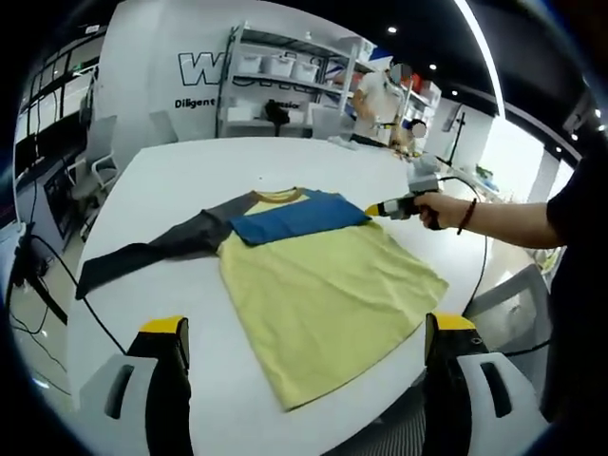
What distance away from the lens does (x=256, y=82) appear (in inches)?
82.96

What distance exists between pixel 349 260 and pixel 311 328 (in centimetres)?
15.0

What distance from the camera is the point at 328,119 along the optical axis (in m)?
2.294

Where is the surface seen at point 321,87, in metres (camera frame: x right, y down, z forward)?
(0.156, -1.697, 2.021)

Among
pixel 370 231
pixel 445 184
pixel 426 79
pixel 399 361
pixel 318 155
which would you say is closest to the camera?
pixel 399 361

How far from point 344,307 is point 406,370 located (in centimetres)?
13.0

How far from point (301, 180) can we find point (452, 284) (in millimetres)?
498

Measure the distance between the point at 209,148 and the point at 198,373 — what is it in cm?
85.9

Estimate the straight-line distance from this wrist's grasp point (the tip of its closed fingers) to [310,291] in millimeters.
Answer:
160

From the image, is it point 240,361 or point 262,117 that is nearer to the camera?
point 240,361

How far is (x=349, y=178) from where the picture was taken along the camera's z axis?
71.0 cm

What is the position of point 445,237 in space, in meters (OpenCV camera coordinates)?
(0.400, 0.028, 0.494)

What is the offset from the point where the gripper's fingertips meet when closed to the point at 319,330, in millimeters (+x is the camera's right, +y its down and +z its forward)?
(16, 78, 105)

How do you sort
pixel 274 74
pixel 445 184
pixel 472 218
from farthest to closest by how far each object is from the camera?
1. pixel 274 74
2. pixel 445 184
3. pixel 472 218

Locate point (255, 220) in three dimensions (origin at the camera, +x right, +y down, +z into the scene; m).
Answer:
(-0.105, -0.013, 0.386)

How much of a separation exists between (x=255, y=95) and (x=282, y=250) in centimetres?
270.3

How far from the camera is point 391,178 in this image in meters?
0.848

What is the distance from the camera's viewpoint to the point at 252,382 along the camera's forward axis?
0.160 m

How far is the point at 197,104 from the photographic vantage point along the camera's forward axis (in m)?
1.864

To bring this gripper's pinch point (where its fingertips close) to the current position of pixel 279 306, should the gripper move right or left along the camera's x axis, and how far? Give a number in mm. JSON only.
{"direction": "left", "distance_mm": 36}

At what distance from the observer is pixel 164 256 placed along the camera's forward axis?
10.48 inches

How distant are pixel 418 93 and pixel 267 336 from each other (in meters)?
5.932

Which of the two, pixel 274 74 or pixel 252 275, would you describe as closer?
pixel 252 275

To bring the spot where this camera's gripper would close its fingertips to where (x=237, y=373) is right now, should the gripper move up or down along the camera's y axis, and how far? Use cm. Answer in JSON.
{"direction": "down", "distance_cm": 10.6}

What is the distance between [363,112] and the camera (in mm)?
1362

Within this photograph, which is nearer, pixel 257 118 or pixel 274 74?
pixel 274 74

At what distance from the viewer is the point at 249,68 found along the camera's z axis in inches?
60.77
